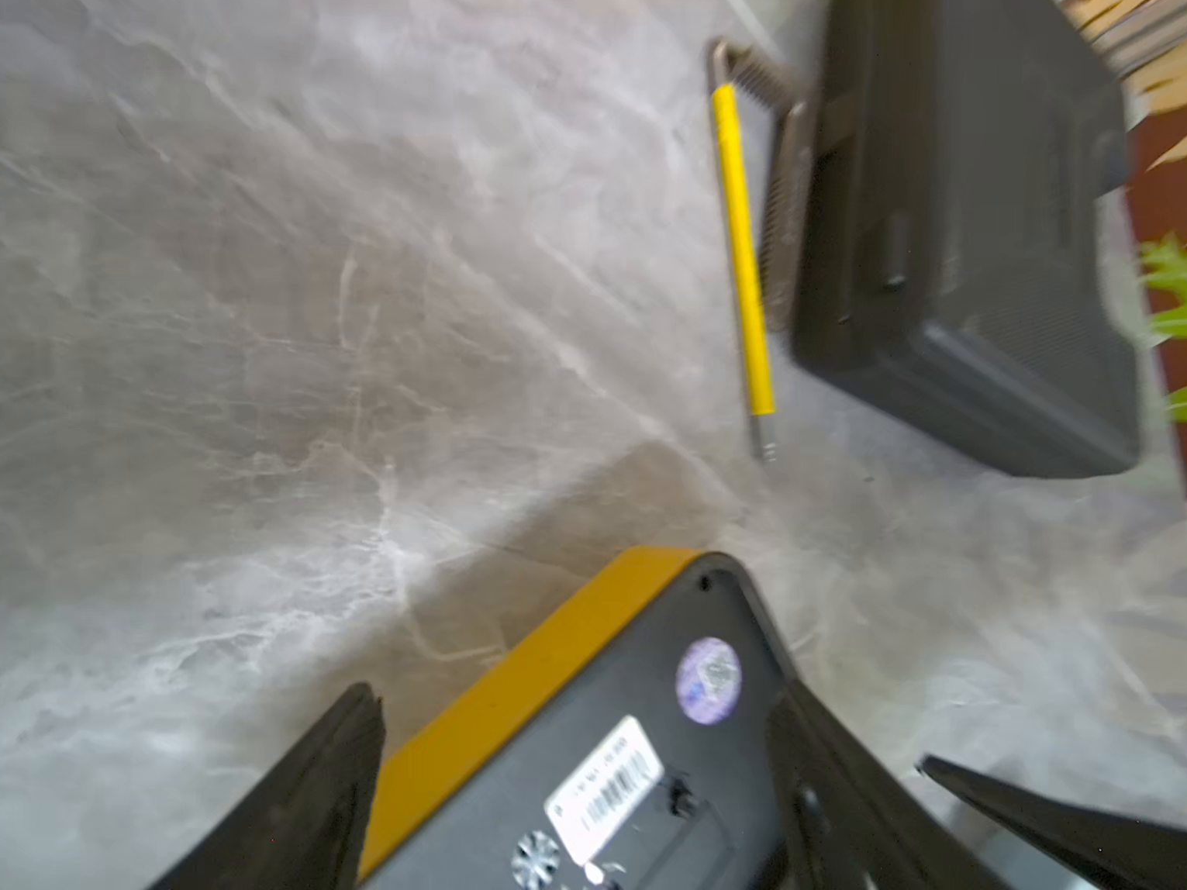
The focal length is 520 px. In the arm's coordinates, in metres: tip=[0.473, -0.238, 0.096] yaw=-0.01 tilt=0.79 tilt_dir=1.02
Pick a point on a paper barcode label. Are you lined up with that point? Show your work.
Paper barcode label: pixel (595, 801)
Going straight down, the gripper lands at: (458, 637)
Offset right in the image ≈ 0.028 m
Offset up in the image ≈ -0.036 m
Image right, in the arm's axes = (cos(yaw), sin(yaw)) = (cos(-0.01), sin(-0.01)) = (1.000, -0.010)
Image up, in the arm's axes = (-sin(yaw), cos(yaw)) = (0.010, 1.000)
Move = offset right × image right + offset up × image up = 0.028 × (1.000, -0.010) + (-0.036) × (0.010, 1.000) = (0.028, -0.036) m
New position = tip + move = (0.473, -0.238) + (0.028, -0.036) = (0.501, -0.274) m
Length of the move = √(0.028² + (-0.036)²) = 0.046 m
Lined up (within 0.02 m)? 0.046 ≥ 0.02, so no
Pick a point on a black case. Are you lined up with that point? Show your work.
Black case: pixel (972, 148)
Going straight down, the gripper lands at: (458, 637)
Offset right in the image ≈ 0.190 m
Offset up in the image ≈ 0.176 m
Image right, in the arm's axes = (cos(yaw), sin(yaw)) = (cos(-0.01), sin(-0.01)) = (1.000, -0.010)
Image up, in the arm's axes = (-sin(yaw), cos(yaw)) = (0.010, 1.000)
Move = offset right × image right + offset up × image up = 0.190 × (1.000, -0.010) + 0.176 × (0.010, 1.000) = (0.192, 0.174) m
New position = tip + move = (0.473, -0.238) + (0.192, 0.174) = (0.665, -0.064) m
Length of the move = √(0.192² + 0.174²) = 0.259 m
Lined up (within 0.02 m)? 0.259 ≥ 0.02, so no
